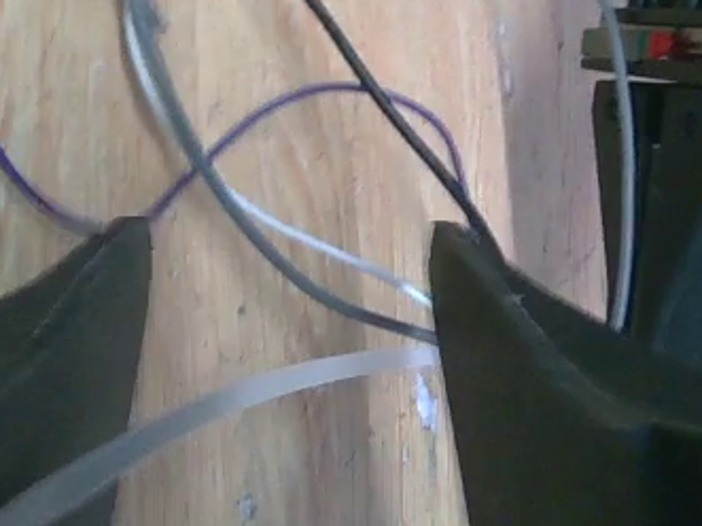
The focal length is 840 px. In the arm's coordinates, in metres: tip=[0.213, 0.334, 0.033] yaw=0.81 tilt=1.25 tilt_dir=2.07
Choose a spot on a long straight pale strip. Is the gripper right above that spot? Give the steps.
Long straight pale strip: at (43, 505)
Spot straight below the gripper: (186, 256)
Error right in the image ≈ -0.054 m
Error up in the image ≈ -0.035 m
Image right, in the arm's axes = (cos(yaw), sin(yaw)) = (cos(0.81), sin(0.81)) = (0.689, 0.724)
Image up, in the arm's axes = (-sin(yaw), cos(yaw)) = (-0.724, 0.689)
Move = error right × image right + error up × image up = -0.054 × (0.689, 0.724) + (-0.035) × (-0.724, 0.689) = (-0.012, -0.063) m
Target = tip + move = (0.213, 0.334) + (-0.012, -0.063) = (0.201, 0.271) m
Distance to move = √((-0.012)² + (-0.063)²) = 0.064 m
Lined up (within 0.02 m)? 0.064 ≥ 0.02, so no
